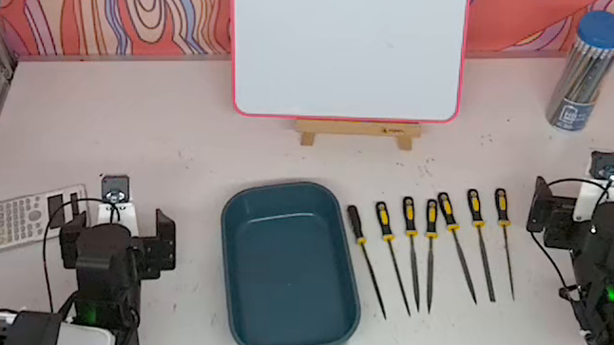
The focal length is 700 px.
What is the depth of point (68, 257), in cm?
87.0
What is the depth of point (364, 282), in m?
0.96
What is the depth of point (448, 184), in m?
1.06
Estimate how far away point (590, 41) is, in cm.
98.8
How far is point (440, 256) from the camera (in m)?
0.98
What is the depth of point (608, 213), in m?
0.76
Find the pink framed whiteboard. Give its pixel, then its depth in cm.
(325, 26), 102.6 cm
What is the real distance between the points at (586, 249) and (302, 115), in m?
0.46
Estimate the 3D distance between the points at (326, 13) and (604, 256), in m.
0.50
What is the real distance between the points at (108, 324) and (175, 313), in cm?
19.5
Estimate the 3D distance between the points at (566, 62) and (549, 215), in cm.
29.2
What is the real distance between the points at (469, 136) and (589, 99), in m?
0.19
